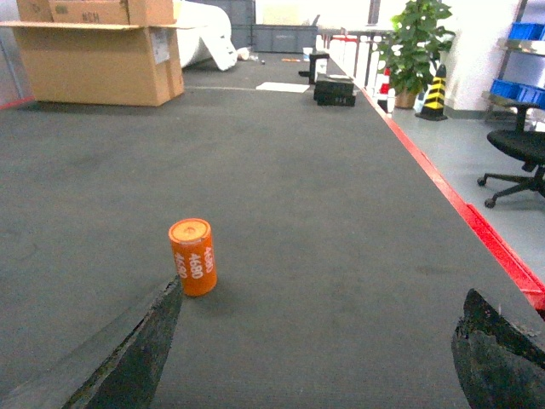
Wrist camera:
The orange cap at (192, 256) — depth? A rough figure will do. approximately 375 mm
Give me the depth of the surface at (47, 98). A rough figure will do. approximately 1214 mm
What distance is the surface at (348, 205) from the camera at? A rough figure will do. approximately 612 mm
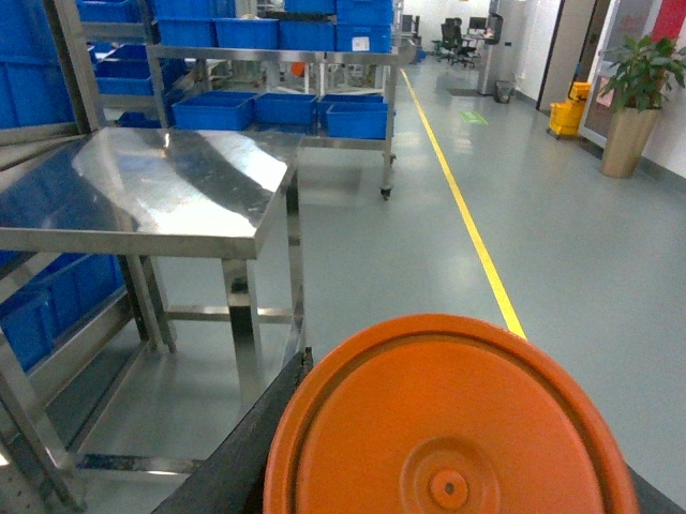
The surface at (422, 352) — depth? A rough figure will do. approximately 68 mm
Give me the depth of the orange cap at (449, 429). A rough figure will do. approximately 65 mm
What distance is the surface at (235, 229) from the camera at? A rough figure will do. approximately 653 mm
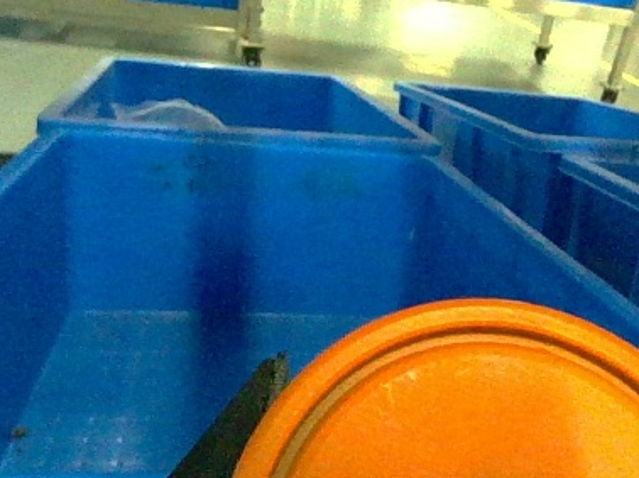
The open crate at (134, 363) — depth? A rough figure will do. approximately 519 mm
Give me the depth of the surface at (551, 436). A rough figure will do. approximately 61 mm
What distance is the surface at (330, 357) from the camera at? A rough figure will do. approximately 72 mm
